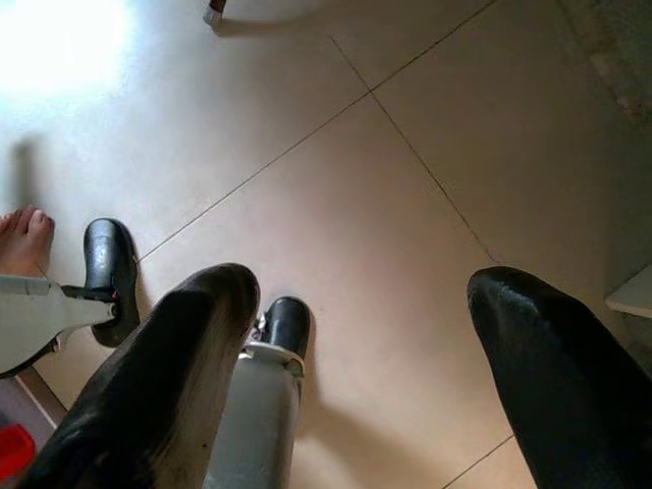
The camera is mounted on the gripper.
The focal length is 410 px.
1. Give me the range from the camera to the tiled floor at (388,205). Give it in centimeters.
65.5
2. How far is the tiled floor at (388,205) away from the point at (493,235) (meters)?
0.178
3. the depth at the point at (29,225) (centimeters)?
62.6
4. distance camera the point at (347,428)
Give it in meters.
0.659
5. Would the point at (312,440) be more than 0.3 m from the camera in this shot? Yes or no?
Yes
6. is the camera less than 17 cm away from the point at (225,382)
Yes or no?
Yes
